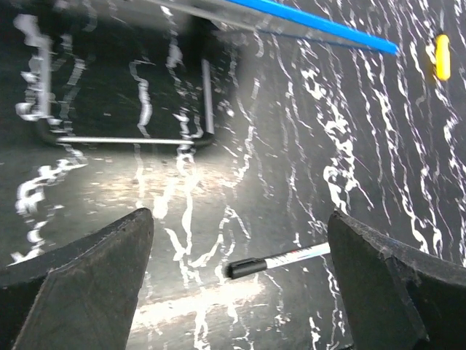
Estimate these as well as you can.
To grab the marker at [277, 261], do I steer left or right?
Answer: From what I can see, right.
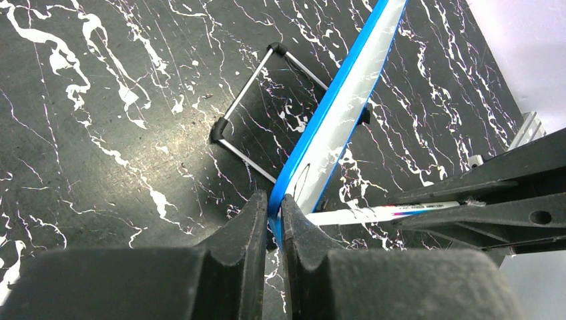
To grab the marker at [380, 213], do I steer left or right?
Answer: From what I can see, right.
